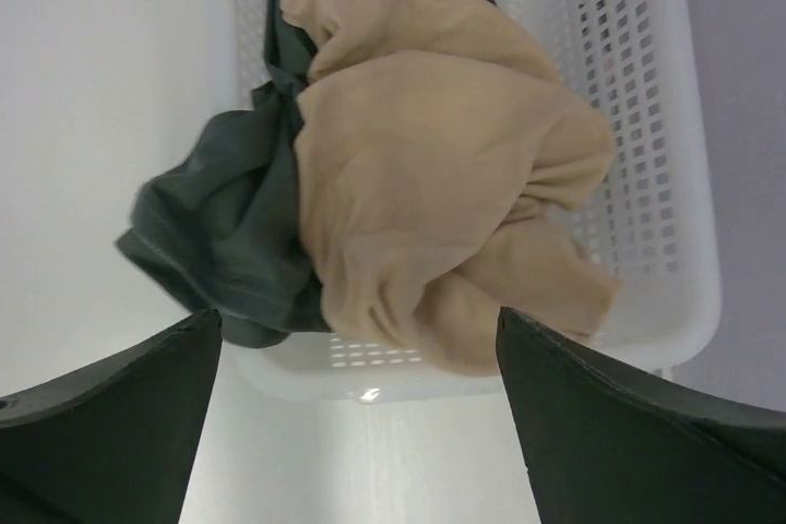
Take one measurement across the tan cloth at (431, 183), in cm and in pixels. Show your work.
Real size ≈ 18.8 cm
Endpoints: (300, 194), (607, 169)
Apparent size = √((607 − 300)² + (194 − 169)²) = 308 px
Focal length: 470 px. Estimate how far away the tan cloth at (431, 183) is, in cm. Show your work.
Distance = focal length × real size ÷ apparent size = 470 × 18.8 ÷ 308 = 28.7 cm
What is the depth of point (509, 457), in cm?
34.5
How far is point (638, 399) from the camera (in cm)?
7.6
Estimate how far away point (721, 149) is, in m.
0.35
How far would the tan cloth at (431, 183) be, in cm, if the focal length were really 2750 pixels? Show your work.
Distance = focal length × real size ÷ apparent size = 2750 × 18.8 ÷ 308 = 167.9 cm
